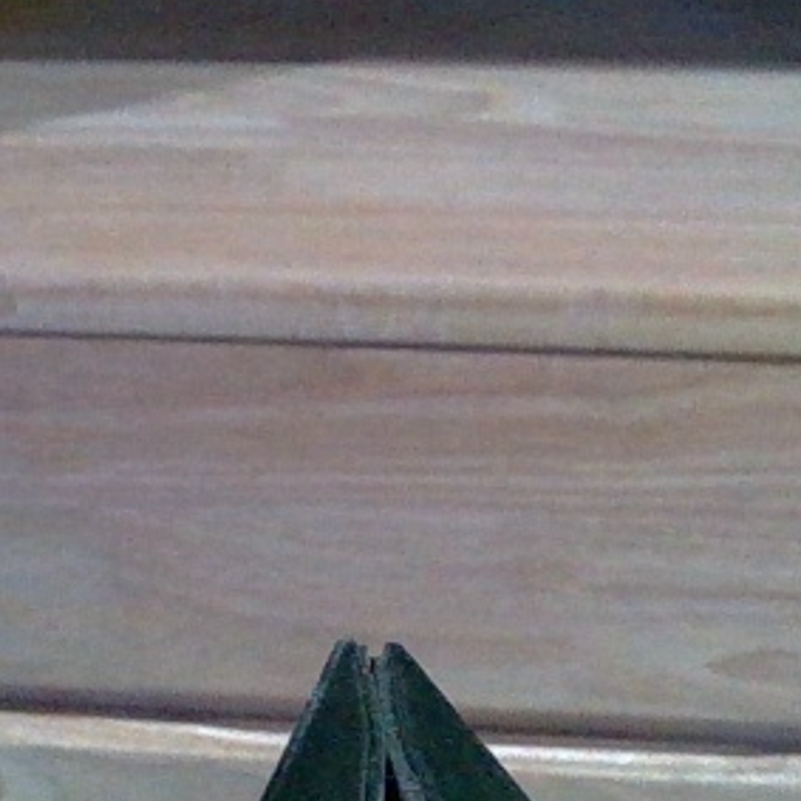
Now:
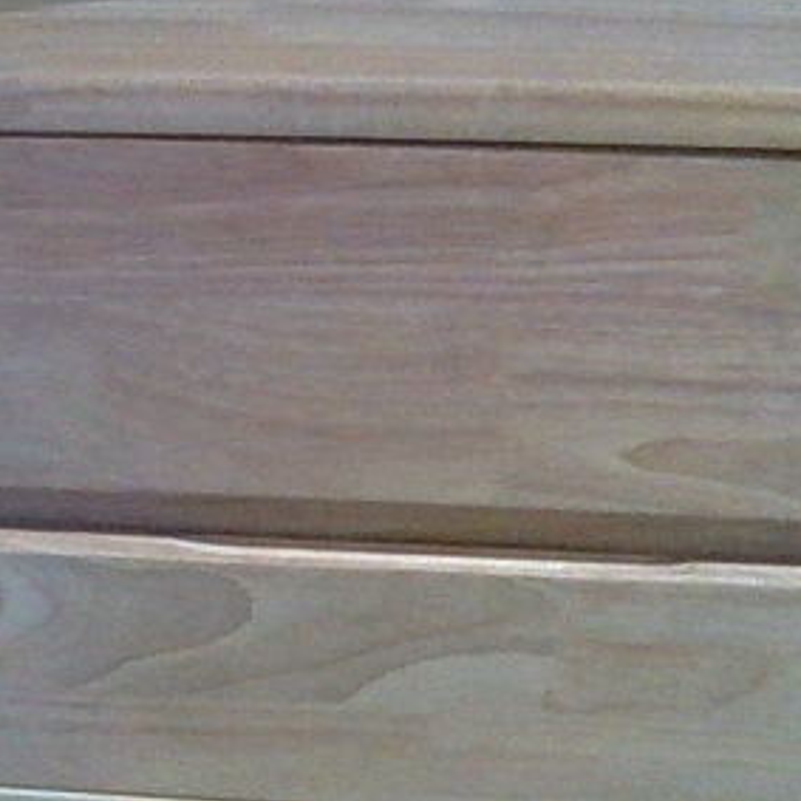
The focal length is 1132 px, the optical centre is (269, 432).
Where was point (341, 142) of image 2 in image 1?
[394, 348]
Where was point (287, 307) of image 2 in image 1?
[326, 516]
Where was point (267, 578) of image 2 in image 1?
hidden
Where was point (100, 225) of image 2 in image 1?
[105, 430]
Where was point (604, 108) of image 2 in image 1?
[717, 315]
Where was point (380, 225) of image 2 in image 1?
[439, 435]
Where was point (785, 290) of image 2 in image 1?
out of view
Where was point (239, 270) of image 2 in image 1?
[270, 479]
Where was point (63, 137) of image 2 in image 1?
[58, 337]
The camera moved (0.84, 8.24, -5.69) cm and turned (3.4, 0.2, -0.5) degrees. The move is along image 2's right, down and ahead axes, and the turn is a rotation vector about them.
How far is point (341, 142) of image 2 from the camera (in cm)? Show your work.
In image 1: (394, 348)
Lens distortion: small
Corrected for the turn = (394, 348) rotated by (-3.4, -0.2, 0.5) degrees = (390, 416)
Disparity in y = 416 − 142 = 274 px
Pixels from centre = 416 − 432 = -16 px
Depth = (focal length × move down − pixels from centre × move ahead) / disparity = (1132 × 8.24 − (-16) × (-5.69)) / 274 = (9327.68 − 91.04) / 274 = 9236.64 / 274 = 33.7 cm
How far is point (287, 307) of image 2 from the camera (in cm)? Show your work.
In image 1: (326, 516)
Lens distortion: small
Corrected for the turn = (326, 516) rotated by (-3.4, -0.2, 0.5) degrees = (321, 584)
Disparity in y = 584 − 307 = 277 px
Pixels from centre = 584 − 432 = 152 px
Depth = (focal length × move down − pixels from centre × move ahead) / disparity = (1132 × 8.24 − 152 × (-5.69)) / 277 = (9327.68 − (-864.88)) / 277 = 10192.56 / 277 = 36.8 cm
